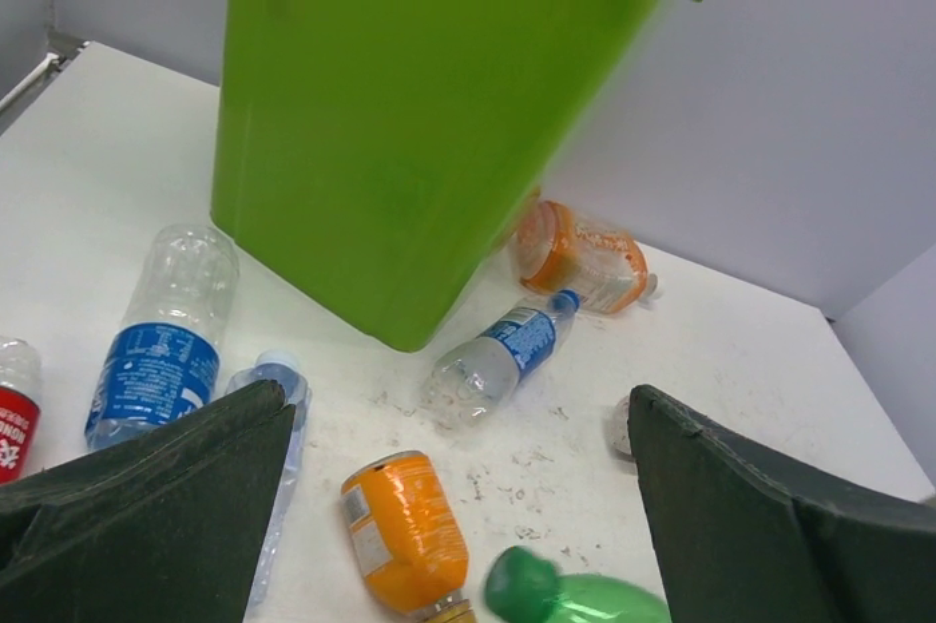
Moving your eyes downward from the top of the picture, which do you hit first: the blue-labelled bottle at (161,361) or the orange bottle at (409,547)? Format: JSON
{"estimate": "the blue-labelled bottle"}
Would a line sliding down from the top of the photo reach the green bottle at (559,607) before the blue-labelled bottle at (161,361)? Format: JSON
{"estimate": "no"}
Going to the green bottle at (559,607) after the blue-labelled bottle at (161,361), would the gripper head right or left? Format: JSON
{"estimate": "right"}
Would a hand coming straight in from the right edge of the frame pass the orange bottle at (409,547)'s horizontal position before reaching the blue-labelled bottle at (161,361)'s? Format: JSON
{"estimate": "yes"}
